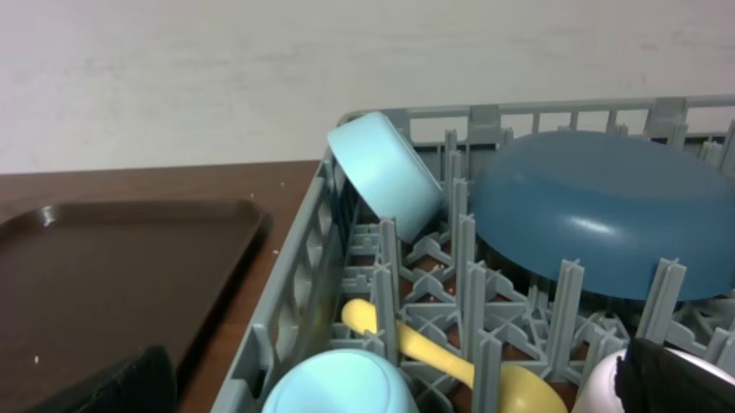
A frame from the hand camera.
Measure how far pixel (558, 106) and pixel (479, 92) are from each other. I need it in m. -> 0.13 m
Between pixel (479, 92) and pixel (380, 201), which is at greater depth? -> pixel (479, 92)
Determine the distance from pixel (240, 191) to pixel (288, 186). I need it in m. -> 0.06 m
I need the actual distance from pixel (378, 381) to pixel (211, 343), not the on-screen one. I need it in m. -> 0.22 m
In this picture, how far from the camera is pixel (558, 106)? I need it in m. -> 0.45 m
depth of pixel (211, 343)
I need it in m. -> 0.34 m
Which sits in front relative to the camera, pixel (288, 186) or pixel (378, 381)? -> pixel (378, 381)
